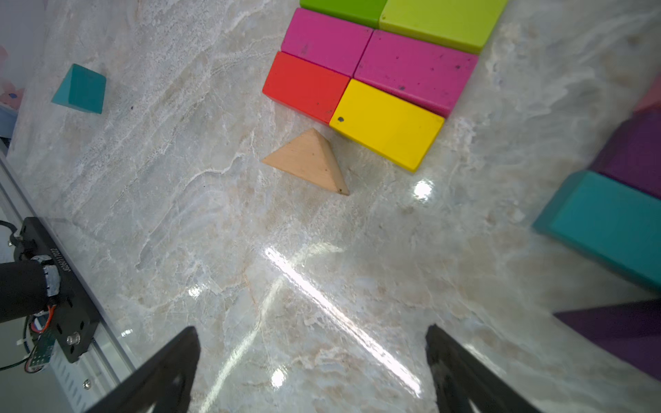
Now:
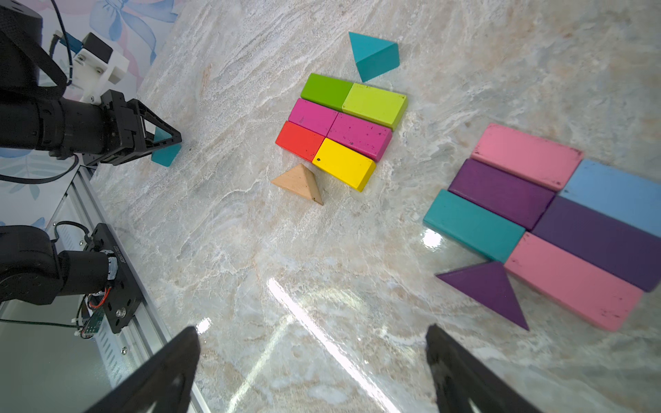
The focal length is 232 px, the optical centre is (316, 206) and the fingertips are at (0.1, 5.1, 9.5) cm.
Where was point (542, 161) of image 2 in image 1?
out of view
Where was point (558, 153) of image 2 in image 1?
out of view
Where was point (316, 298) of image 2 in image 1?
[346, 337]
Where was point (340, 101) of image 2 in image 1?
[375, 8]
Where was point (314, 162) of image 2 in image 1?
[332, 124]
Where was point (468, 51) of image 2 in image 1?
out of view
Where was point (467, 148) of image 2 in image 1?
[629, 89]
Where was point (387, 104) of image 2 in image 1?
[470, 8]
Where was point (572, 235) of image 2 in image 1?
out of view
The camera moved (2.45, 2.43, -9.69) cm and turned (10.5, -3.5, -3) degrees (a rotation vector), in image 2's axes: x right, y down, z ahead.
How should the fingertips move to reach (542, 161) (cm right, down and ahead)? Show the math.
In image 1: out of view, so can't triangulate
Estimated depth ≈ 16.9 cm
Right of the camera ≈ 16.6 cm
Down from the camera ≈ -3.1 cm
From the fingertips = (right, down, depth) - fingertips = (16.6, -3.1, 16.9) - (0.1, 5.1, 9.5) = (16.5, -8.2, 7.4) cm
If I closed now, would that point be between the fingertips? no
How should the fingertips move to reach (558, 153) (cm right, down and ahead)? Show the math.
In image 1: out of view, so can't triangulate
Estimated depth ≈ 16.6 cm
Right of the camera ≈ 17.5 cm
Down from the camera ≈ -3.6 cm
From the fingertips = (right, down, depth) - fingertips = (17.5, -3.6, 16.6) - (0.1, 5.1, 9.5) = (17.4, -8.7, 7.1) cm
If I closed now, would that point be between the fingertips? no
